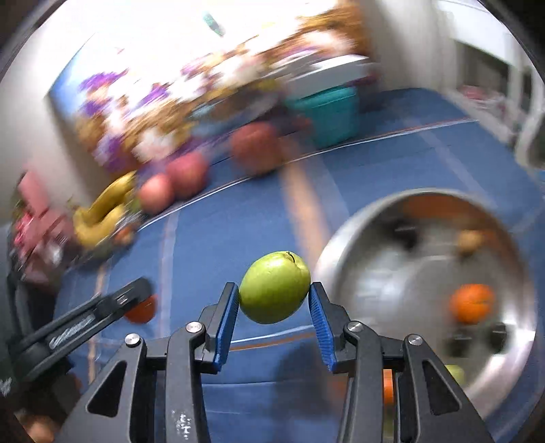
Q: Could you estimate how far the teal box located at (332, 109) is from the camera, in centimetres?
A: about 23.7 centimetres
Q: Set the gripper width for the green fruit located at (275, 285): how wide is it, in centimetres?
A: about 3.5 centimetres
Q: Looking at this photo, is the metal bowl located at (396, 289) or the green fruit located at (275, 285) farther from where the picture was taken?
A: the metal bowl
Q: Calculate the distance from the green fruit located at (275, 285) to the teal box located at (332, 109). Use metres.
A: about 0.248 metres
